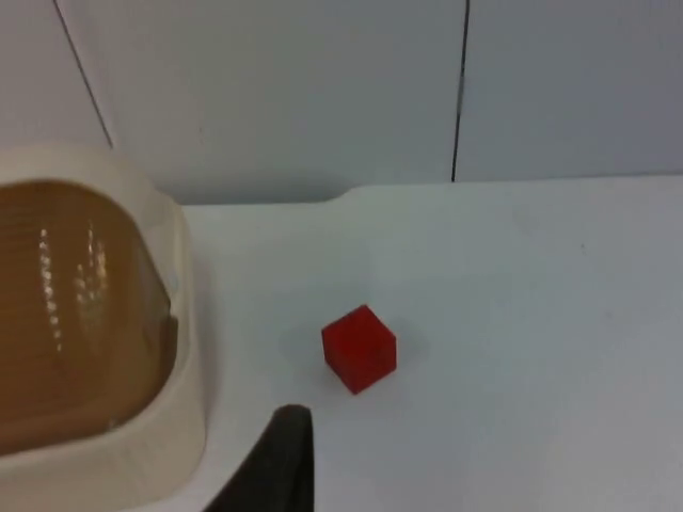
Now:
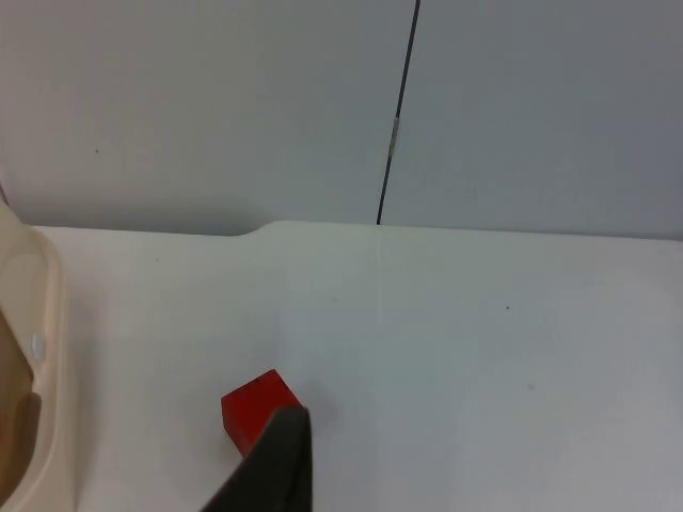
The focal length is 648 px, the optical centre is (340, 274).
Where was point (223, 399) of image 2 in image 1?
[323, 331]
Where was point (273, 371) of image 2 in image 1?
[365, 306]
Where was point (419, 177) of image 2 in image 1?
[488, 131]
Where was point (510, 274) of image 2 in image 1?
[583, 216]
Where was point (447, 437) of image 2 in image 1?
[527, 360]
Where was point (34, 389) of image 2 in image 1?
[172, 313]
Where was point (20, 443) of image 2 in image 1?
[165, 353]
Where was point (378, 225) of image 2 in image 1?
[452, 182]
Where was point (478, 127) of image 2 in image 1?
[541, 76]
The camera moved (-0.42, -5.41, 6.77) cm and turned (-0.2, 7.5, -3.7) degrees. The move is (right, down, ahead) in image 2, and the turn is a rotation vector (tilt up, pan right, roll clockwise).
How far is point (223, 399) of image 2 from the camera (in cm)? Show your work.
In image 1: (323, 331)
Lens distortion: small
With the camera's turn undone = (323, 331) rotated by (0.2, -7.5, 3.7) degrees = (234, 325)
Parallax in y = 325 - 399 = -74 px
Pixels from centre = 325 - 274 = 51 px
Depth = (focal length * move down - pixels from centre * move ahead) / parallax = (648 * (-5.41) - 51 * 6.77) / (-74) = (-3505.68 - 345.27) / (-74) = -3850.95 / (-74) = 52.0 cm
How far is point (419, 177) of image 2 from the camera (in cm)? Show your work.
In image 1: (488, 131)
Lens distortion: small
With the camera's turn undone = (488, 131) rotated by (0.2, -7.5, 3.7) degrees = (410, 139)
Parallax in y = 139 - 177 = -38 px
Pixels from centre = 139 - 274 = -135 px
Depth = (focal length * move down - pixels from centre * move ahead) / parallax = (648 * (-5.41) - (-135) * 6.77) / (-38) = (-3505.68 - (-913.95)) / (-38) = -2591.73 / (-38) = 68.2 cm
